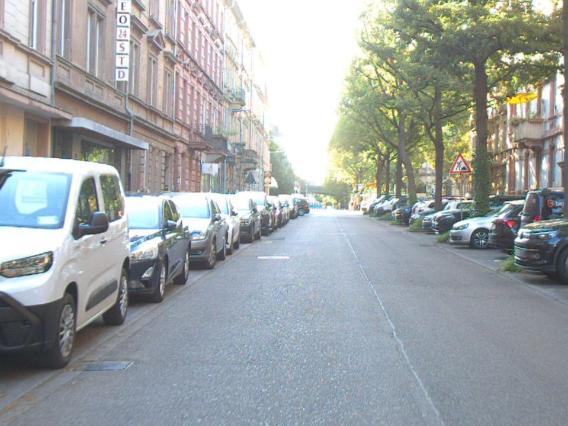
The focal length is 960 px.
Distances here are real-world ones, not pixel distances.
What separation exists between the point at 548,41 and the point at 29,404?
78.1 ft

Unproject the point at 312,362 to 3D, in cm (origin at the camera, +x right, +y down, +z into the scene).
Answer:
(26, 129, 873)

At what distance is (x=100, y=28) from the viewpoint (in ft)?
108

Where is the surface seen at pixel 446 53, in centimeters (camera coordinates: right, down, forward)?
(524, -489, 3036)

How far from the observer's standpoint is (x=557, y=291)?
631 inches

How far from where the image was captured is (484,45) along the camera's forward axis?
92.3 feet

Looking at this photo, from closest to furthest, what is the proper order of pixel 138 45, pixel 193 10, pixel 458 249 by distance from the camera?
pixel 458 249 < pixel 138 45 < pixel 193 10

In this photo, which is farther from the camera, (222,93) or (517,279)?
(222,93)

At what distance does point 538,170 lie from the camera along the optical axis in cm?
5515

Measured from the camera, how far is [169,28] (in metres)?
46.2

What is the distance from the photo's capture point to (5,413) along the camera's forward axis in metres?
6.98

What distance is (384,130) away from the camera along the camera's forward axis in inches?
2855

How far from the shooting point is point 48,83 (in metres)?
26.7

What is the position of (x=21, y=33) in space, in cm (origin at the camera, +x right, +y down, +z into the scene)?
(-652, -426, 2423)

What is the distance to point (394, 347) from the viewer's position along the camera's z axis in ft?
31.6

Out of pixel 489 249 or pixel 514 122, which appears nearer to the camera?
pixel 489 249

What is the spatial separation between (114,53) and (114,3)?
65.6 inches

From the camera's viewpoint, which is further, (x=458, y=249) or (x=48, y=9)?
(x=458, y=249)

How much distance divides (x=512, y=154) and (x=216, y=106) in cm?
2039

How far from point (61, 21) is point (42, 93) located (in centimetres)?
304

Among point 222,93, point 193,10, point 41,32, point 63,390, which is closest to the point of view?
point 63,390

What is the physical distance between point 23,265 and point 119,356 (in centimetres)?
157

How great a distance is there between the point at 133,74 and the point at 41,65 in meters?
13.0
